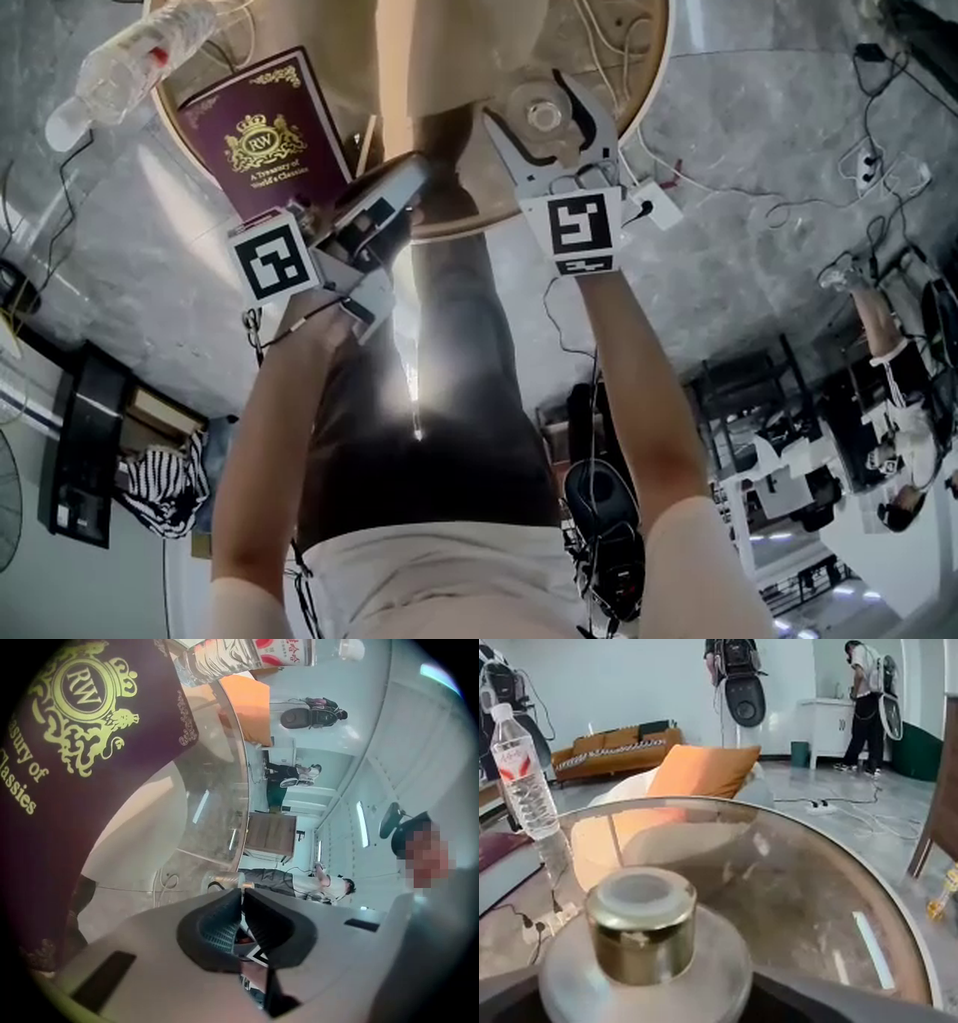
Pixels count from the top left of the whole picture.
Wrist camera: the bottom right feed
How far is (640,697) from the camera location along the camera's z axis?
284.1cm

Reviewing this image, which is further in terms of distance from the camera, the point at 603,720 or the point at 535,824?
the point at 603,720

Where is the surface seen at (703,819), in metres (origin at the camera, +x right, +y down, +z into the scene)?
(-0.028, -0.021, 0.434)

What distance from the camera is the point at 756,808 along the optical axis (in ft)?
1.282

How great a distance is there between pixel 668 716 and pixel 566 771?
5.485 ft

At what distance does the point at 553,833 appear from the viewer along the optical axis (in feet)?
1.042

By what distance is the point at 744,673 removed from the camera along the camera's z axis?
1.741 metres

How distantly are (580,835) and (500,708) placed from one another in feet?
0.921

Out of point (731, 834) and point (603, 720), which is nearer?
point (731, 834)

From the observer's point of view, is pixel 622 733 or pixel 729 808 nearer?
pixel 729 808

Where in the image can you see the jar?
(645,979)

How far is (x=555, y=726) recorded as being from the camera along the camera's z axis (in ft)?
9.452

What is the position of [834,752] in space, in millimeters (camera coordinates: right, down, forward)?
(1439, -952, 2711)

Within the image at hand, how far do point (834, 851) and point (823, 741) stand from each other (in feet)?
9.346

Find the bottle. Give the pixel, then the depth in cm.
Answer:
(523, 782), 25.3 cm

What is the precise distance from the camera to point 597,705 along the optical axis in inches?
111.59

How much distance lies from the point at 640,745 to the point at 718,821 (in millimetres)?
2670

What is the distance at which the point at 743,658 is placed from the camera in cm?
169.3

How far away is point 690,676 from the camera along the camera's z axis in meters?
2.749
